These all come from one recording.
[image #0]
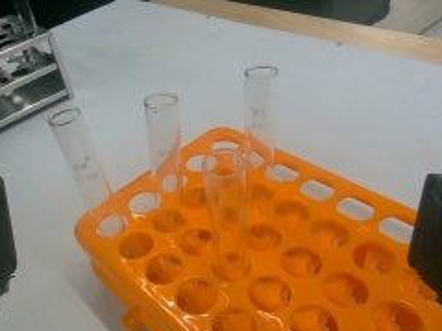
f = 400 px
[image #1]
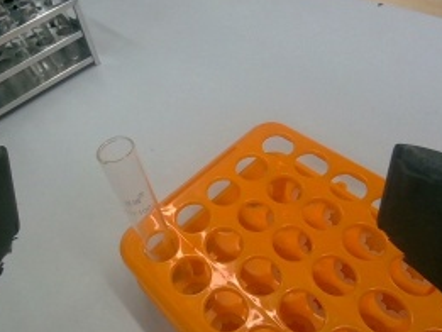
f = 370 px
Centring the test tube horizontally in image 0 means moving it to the right.
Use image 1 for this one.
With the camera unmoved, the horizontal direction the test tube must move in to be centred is right.
